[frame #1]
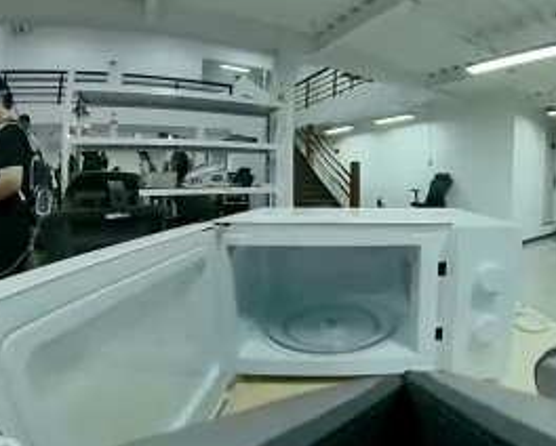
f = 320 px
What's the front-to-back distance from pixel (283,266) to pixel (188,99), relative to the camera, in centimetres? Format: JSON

{"answer_cm": 222.2}

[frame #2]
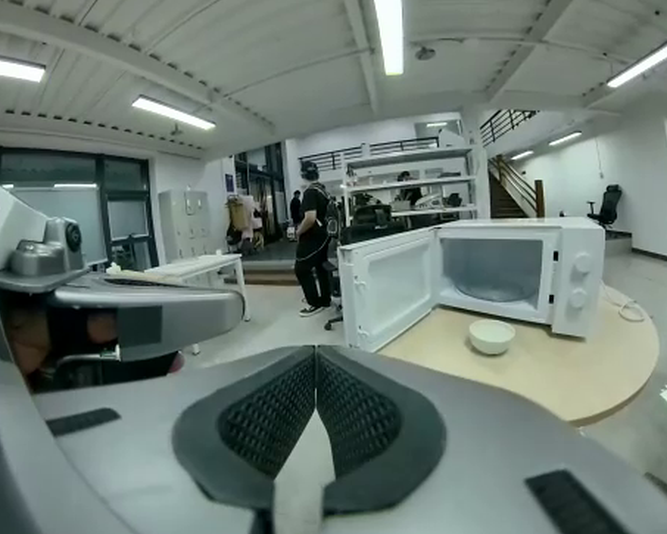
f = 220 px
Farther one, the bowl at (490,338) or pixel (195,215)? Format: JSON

{"answer": "pixel (195,215)"}

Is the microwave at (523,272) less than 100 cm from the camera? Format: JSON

{"answer": true}

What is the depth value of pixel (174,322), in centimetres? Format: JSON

{"answer_cm": 9.8}

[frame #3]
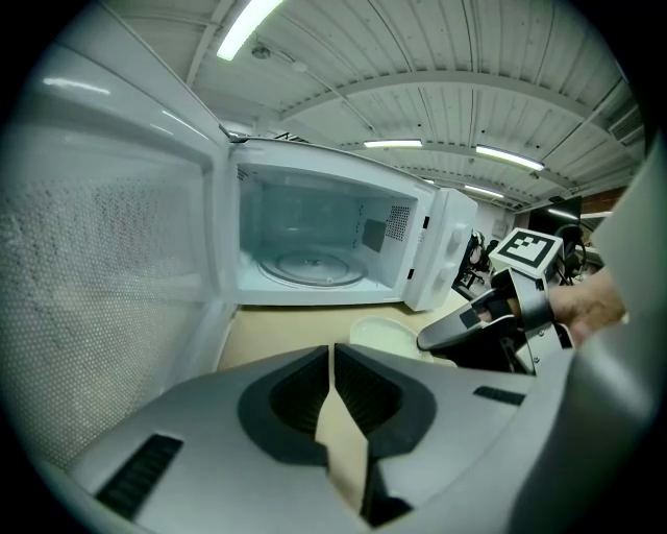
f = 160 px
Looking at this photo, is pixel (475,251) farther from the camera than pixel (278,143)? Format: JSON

{"answer": true}

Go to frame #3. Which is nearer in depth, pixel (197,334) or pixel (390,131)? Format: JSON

{"answer": "pixel (197,334)"}

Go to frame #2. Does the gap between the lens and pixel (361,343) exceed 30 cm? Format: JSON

{"answer": true}

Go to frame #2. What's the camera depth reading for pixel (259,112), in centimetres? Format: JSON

{"answer_cm": 297.5}

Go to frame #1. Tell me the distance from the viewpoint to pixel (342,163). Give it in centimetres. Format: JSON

{"answer_cm": 648.9}

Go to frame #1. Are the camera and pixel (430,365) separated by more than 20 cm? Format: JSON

{"answer": true}

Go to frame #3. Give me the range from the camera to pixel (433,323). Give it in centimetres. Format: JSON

{"answer_cm": 15.7}

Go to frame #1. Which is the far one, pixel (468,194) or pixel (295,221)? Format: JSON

{"answer": "pixel (468,194)"}

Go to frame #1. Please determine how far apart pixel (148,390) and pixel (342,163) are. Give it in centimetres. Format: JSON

{"answer_cm": 649.2}

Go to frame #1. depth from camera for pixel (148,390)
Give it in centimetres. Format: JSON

{"answer_cm": 31.4}

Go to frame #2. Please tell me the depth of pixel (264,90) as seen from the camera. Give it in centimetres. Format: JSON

{"answer_cm": 235.6}

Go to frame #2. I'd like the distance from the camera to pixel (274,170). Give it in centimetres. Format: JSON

{"answer_cm": 528.8}

